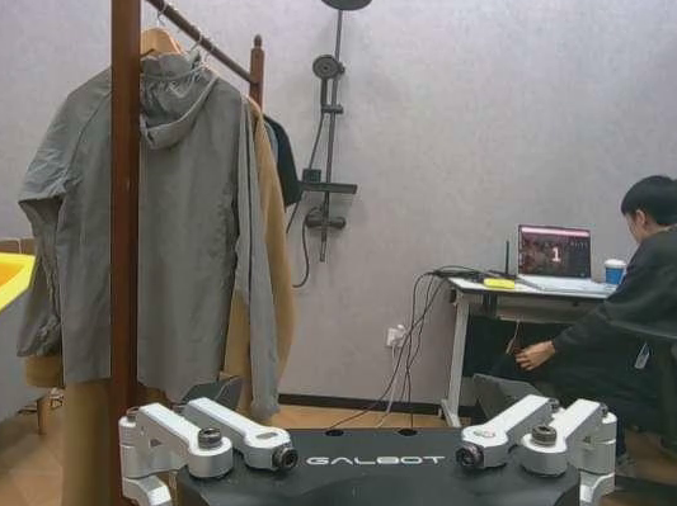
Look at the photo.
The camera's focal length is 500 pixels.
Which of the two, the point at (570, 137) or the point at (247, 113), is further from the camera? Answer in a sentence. The point at (570, 137) is farther.
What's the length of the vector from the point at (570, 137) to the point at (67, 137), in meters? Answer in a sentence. They're about 2.19 meters apart.
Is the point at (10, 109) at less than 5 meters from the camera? yes
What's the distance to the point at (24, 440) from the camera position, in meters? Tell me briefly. 1.93 meters from the camera.
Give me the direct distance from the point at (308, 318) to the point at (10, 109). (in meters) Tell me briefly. About 1.84 meters, straight-line.
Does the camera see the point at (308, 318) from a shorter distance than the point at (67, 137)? no
